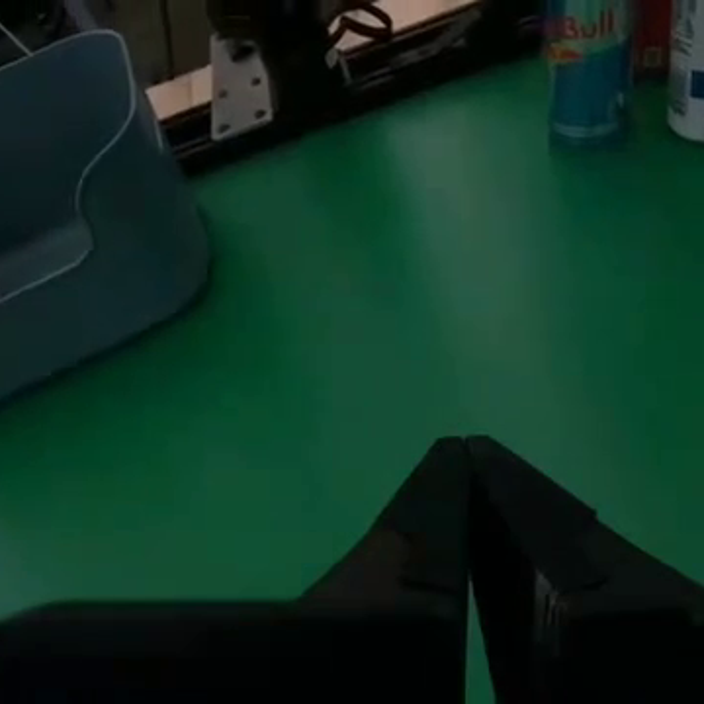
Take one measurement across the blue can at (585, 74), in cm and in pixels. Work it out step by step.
Real span ≈ 4.6 cm
Edge pixels: (550, 74), (630, 74)
Span in the image = 630 - 550 = 80 px
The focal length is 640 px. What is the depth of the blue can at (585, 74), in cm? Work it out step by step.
Depth = focal length × real span / span in the image = 640 × 4.6 / 80 = 36.8 cm
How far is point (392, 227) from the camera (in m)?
0.402
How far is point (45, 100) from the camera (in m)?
0.432
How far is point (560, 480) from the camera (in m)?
0.273
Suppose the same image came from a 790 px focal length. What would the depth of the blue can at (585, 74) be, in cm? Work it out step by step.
Depth = focal length × real span / span in the image = 790 × 4.6 / 80 = 45.4 cm
